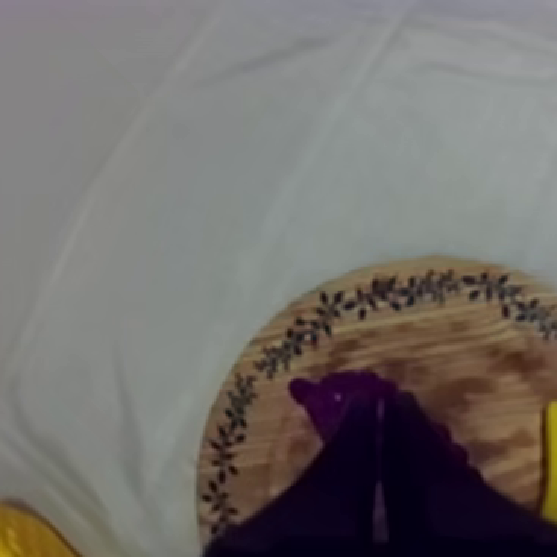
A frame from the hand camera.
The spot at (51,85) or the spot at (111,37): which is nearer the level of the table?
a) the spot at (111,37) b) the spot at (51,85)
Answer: a
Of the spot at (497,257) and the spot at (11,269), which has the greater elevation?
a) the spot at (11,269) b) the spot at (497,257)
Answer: a
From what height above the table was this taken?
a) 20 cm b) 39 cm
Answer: b
